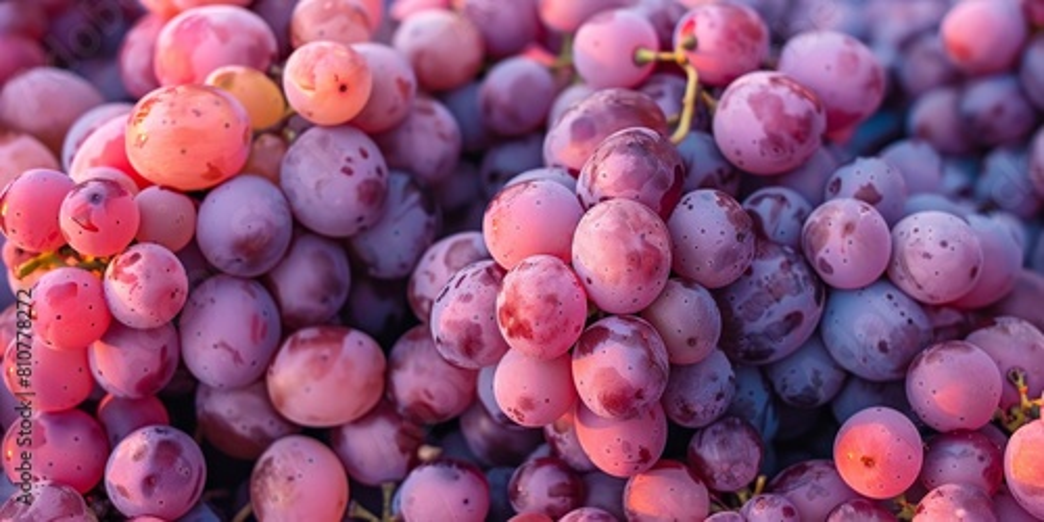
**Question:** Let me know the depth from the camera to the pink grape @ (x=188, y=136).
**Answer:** 0.286 m.

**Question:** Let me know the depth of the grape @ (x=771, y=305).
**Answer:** 0.286 m.

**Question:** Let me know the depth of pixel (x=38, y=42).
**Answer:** 0.365 m.

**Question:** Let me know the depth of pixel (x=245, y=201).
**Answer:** 0.292 m.

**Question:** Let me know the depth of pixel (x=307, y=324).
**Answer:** 0.302 m.

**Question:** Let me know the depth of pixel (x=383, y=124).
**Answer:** 0.314 m.

